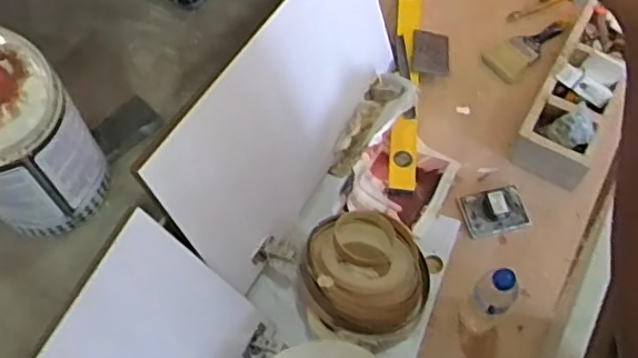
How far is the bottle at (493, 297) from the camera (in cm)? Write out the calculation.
Endpoints: (514, 271), (464, 327)
True size ≈ 11.9 cm
Size in pixels = √((514 − 464)² + (327 − 271)²) = 75 px
Focal length ≈ 640 px
Distance = focal length × true size / size in pixels = 640 × 11.9 / 75 = 101.5 cm
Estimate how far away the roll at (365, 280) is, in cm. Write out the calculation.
Endpoints: (300, 272), (428, 272)
True size ≈ 21.4 cm
Size in pixels = 428 − 300 = 128 px
Distance = focal length × true size / size in pixels = 640 × 21.4 / 128 = 107.0 cm
